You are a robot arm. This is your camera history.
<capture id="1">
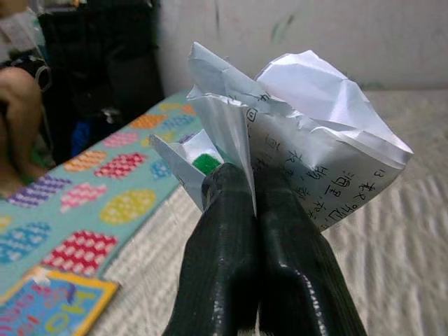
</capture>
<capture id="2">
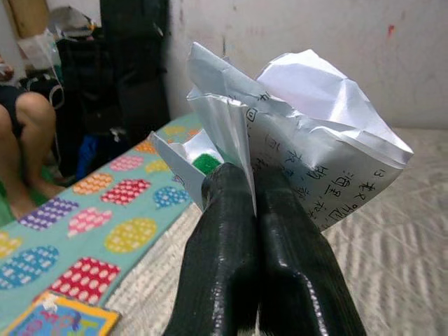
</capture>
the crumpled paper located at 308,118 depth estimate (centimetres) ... 8.6
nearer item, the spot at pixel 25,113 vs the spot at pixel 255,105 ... spot at pixel 255,105
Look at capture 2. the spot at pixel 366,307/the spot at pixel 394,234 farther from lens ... spot at pixel 394,234
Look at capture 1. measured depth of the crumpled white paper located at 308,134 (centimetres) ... 8.6
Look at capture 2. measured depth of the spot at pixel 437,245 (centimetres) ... 60.3
